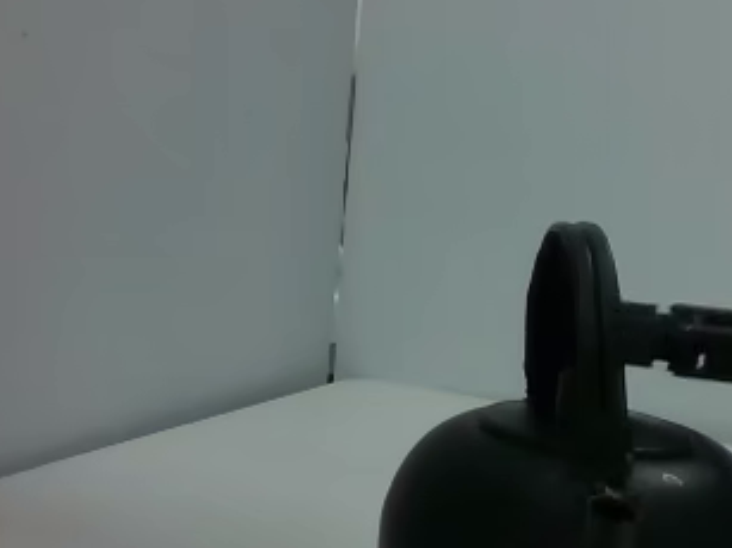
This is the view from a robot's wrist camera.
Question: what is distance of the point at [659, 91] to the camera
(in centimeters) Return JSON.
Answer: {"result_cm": 87.1}

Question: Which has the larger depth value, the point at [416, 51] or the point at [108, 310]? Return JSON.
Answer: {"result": "point at [416, 51]"}

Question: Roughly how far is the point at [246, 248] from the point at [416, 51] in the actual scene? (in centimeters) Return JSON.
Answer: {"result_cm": 18.1}

